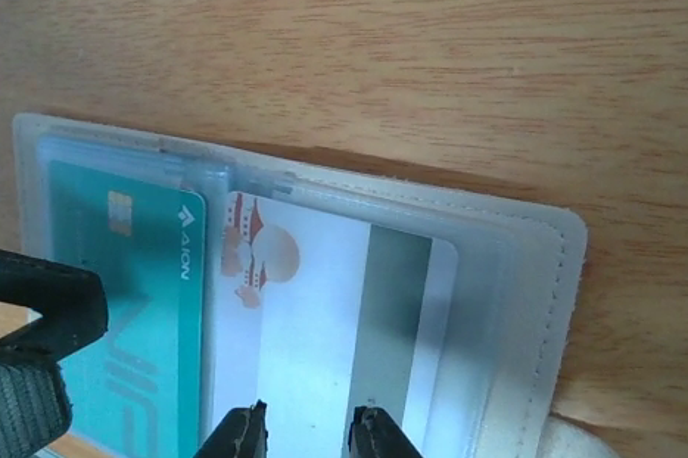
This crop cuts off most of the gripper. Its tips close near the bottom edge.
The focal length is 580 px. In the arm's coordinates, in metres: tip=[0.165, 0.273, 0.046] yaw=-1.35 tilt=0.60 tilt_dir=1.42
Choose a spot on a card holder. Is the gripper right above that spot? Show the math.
Card holder: at (479, 424)
Spot straight below the gripper: (384, 368)
Error right in the image ≈ 0.019 m
Error up in the image ≈ -0.008 m
Image right, in the arm's axes = (cos(yaw), sin(yaw)) = (cos(-1.35), sin(-1.35)) = (0.219, -0.976)
Image up, in the arm's axes = (-sin(yaw), cos(yaw)) = (0.976, 0.219)
Move = error right · image right + error up · image up = 0.019 · (0.219, -0.976) + (-0.008) · (0.976, 0.219) = (-0.004, -0.020) m
New position = tip + move = (0.165, 0.273) + (-0.004, -0.020) = (0.161, 0.253) m
Length of the move = √((-0.004)² + (-0.020)²) = 0.02040 m
Lined up (within 0.02 m)? 0.02040 ≥ 0.02, so no
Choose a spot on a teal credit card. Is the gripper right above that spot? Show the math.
Teal credit card: at (133, 230)
Spot straight below the gripper: (384, 368)
Error right in the image ≈ -0.068 m
Error up in the image ≈ 0.021 m
Image right, in the arm's axes = (cos(yaw), sin(yaw)) = (cos(-1.35), sin(-1.35)) = (0.219, -0.976)
Image up, in the arm's axes = (-sin(yaw), cos(yaw)) = (0.976, 0.219)
Move = error right · image right + error up · image up = -0.068 · (0.219, -0.976) + 0.021 · (0.976, 0.219) = (0.006, 0.071) m
New position = tip + move = (0.165, 0.273) + (0.006, 0.071) = (0.171, 0.344) m
Length of the move = √(0.006² + 0.071²) = 0.071 m
Lined up (within 0.02 m)? 0.071 ≥ 0.02, so no
